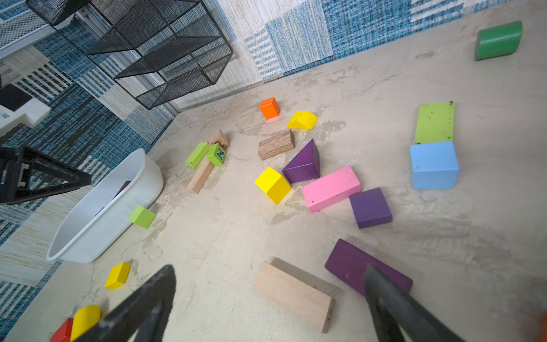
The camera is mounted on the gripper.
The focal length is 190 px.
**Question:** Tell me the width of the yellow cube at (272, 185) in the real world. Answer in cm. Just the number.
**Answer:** 4.1

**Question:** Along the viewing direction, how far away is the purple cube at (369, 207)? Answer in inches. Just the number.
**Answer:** 7.2

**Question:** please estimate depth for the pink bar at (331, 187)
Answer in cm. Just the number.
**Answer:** 21.6

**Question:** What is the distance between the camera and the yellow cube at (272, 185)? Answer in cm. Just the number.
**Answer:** 24.0

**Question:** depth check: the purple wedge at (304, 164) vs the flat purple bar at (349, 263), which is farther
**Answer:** purple wedge

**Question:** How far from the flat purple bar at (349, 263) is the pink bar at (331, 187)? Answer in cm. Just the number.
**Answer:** 7.6

